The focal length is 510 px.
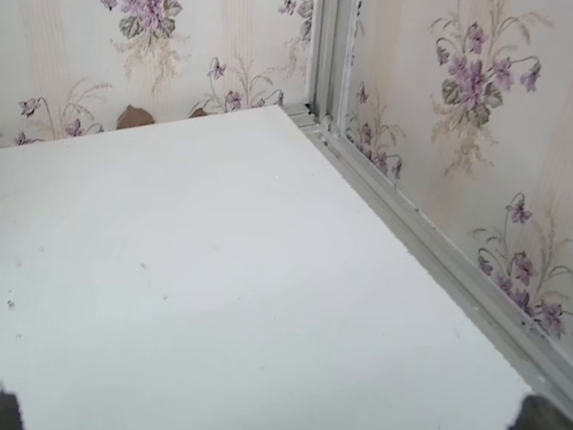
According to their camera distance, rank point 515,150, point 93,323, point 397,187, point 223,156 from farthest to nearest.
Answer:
1. point 397,187
2. point 223,156
3. point 515,150
4. point 93,323

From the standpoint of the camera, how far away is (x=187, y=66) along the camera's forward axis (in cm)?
57.2

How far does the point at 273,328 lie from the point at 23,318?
16.9 centimetres

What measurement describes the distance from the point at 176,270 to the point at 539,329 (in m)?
0.292

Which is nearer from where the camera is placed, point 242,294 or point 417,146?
point 242,294

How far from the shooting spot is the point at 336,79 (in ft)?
2.058

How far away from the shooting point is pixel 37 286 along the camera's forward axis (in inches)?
14.38

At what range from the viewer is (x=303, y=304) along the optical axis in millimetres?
377

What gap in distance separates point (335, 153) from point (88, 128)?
0.943ft

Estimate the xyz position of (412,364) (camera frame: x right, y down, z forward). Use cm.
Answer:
(7.8, 8.5, 34.8)

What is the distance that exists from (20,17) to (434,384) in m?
0.470

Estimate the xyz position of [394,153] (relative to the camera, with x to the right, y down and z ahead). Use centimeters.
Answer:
(11.8, -6.7, 57.1)

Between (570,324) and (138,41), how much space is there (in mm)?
468

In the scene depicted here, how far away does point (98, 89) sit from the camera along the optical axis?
542 millimetres

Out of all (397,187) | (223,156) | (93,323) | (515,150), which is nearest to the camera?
(93,323)

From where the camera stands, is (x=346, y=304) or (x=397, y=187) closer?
(x=346, y=304)

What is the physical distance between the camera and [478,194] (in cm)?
47.2

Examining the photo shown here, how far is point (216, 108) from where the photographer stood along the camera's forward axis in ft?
2.031

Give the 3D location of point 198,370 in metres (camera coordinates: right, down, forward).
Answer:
(-0.056, 0.087, 0.327)

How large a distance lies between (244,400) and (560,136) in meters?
0.284

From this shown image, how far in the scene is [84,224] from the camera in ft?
1.384

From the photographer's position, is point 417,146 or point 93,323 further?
point 417,146

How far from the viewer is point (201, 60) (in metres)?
0.576
